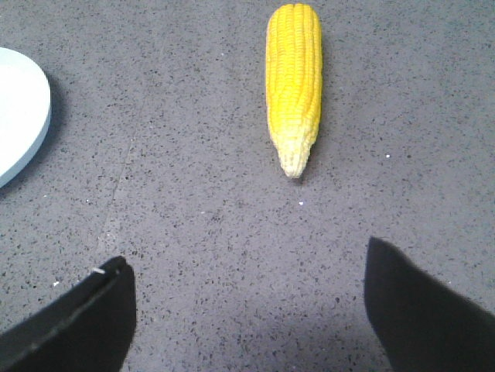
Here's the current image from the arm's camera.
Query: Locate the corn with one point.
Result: (295, 86)
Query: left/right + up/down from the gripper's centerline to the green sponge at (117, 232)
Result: not visible
